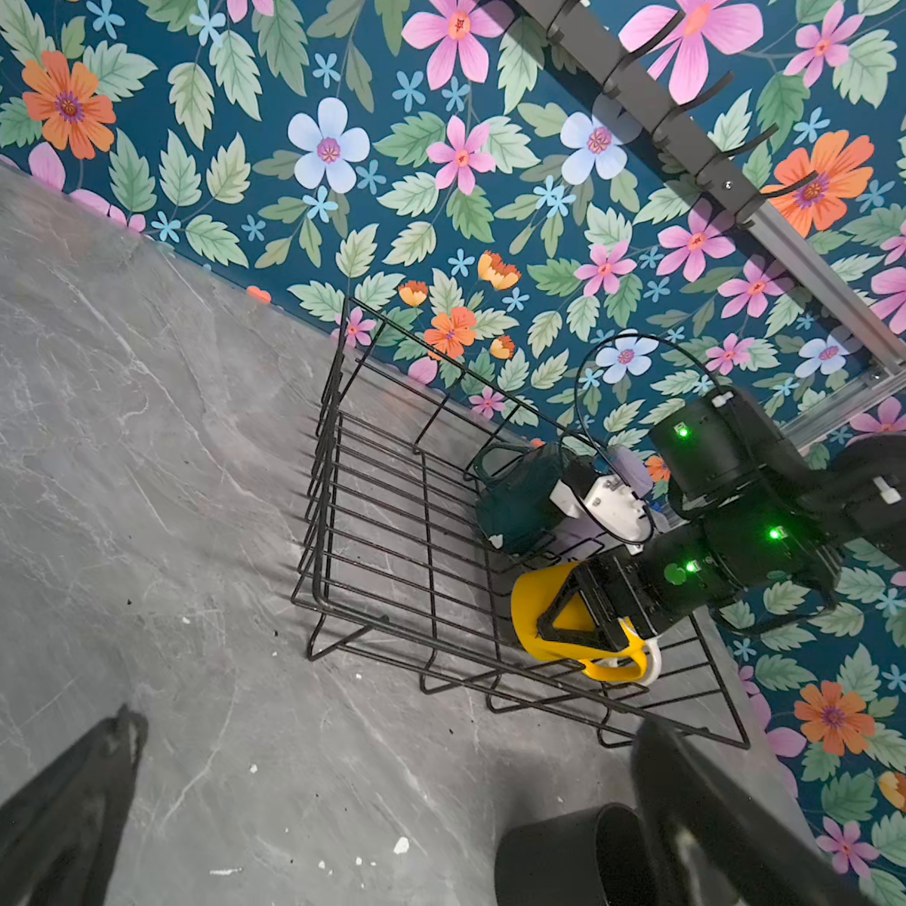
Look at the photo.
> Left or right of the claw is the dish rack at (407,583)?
right
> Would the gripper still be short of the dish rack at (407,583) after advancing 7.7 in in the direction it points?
yes
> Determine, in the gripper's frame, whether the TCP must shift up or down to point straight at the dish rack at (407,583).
down
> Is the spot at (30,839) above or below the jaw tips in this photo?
below
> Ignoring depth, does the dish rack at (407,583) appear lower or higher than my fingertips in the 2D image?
higher
